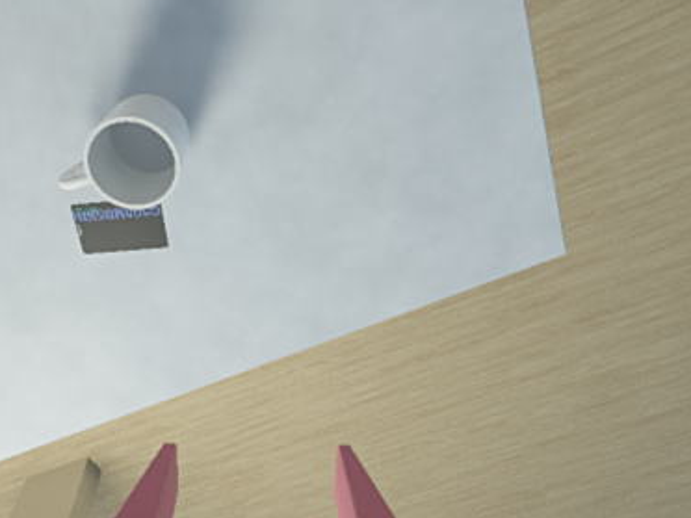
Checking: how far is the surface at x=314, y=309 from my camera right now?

22.0 inches

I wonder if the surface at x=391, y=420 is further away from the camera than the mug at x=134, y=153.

yes

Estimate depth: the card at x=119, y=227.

18.5 inches

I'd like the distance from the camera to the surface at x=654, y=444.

89.7 inches

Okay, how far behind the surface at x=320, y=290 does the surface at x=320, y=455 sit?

58.2 inches

